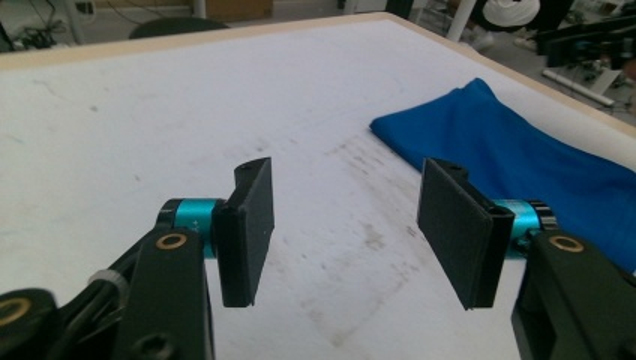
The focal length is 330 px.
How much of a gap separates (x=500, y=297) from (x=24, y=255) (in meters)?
0.287

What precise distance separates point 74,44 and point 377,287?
1817mm

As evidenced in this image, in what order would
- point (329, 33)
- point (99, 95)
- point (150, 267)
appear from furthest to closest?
point (329, 33)
point (99, 95)
point (150, 267)

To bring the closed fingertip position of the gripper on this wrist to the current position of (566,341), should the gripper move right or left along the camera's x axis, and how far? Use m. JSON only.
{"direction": "right", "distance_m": 0.032}

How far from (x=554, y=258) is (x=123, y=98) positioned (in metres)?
0.339

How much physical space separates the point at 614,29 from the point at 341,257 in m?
0.328

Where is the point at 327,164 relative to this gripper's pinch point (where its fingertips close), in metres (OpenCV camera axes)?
(-0.002, -0.015, 0.167)

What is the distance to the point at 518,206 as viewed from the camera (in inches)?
3.24

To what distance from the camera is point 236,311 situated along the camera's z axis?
177mm

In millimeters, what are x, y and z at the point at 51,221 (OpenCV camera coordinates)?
(-163, 25, 198)

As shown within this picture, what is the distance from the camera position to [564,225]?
0.267m

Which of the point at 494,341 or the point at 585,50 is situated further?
the point at 585,50

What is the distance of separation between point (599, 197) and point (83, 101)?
479 mm

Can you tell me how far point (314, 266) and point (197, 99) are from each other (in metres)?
0.207

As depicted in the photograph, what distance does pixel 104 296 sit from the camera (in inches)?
2.46

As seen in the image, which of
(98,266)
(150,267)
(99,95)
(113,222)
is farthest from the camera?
(99,95)

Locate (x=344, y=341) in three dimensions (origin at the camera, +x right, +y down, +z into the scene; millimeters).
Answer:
(14, 87, 175)

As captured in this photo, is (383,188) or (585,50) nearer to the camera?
(383,188)

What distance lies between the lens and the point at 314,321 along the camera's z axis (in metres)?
0.180

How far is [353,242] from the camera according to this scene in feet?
0.734

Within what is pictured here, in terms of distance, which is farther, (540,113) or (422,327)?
(540,113)

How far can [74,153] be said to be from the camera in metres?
0.240

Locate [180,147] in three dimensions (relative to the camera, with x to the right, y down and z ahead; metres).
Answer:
(-0.112, -0.026, 0.264)

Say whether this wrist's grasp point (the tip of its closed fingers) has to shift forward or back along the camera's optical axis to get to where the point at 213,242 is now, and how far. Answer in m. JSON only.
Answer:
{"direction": "back", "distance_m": 0.031}

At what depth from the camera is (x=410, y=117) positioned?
341 millimetres

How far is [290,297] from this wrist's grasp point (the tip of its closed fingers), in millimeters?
104

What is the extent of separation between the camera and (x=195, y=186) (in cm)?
23.7
